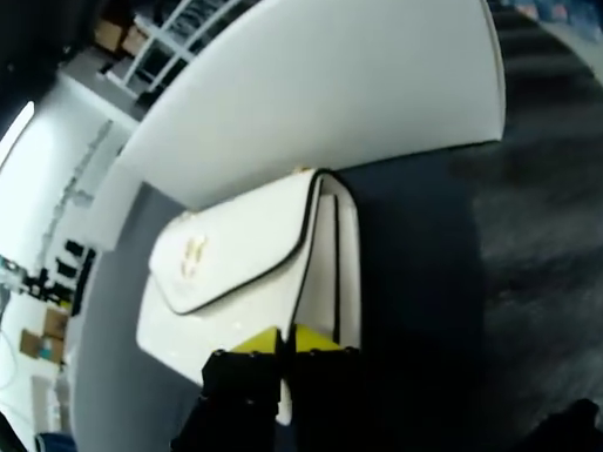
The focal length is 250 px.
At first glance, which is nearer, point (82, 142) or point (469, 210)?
point (469, 210)

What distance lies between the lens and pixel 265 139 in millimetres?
207

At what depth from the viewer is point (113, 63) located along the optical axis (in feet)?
7.34

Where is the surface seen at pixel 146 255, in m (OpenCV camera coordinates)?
(-0.312, 0.058, 0.431)

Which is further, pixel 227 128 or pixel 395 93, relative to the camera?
pixel 227 128

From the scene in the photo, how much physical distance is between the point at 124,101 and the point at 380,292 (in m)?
3.94

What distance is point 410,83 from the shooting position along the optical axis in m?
0.13

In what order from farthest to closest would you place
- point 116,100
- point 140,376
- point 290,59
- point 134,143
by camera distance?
1. point 116,100
2. point 140,376
3. point 134,143
4. point 290,59

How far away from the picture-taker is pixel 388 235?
0.541 feet

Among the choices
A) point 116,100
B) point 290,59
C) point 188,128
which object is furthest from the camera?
point 116,100

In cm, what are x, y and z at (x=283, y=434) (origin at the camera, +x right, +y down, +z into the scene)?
(-1.0, 14.7, 13.0)

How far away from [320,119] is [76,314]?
7.775 ft

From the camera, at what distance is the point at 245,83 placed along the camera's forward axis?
0.512ft

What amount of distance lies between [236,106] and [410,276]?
176 millimetres

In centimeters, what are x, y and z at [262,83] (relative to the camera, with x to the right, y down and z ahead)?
(-2.6, -10.1, 15.5)

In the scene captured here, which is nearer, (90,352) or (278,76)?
(278,76)

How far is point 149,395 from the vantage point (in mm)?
234

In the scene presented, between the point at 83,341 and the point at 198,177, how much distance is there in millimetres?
919

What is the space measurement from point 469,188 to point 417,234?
0.166 feet

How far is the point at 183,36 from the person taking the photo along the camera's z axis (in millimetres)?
1871

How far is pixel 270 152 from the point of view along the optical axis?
222 millimetres

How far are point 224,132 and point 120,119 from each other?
3.81 metres

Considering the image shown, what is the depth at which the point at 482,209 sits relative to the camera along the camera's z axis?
0.13m
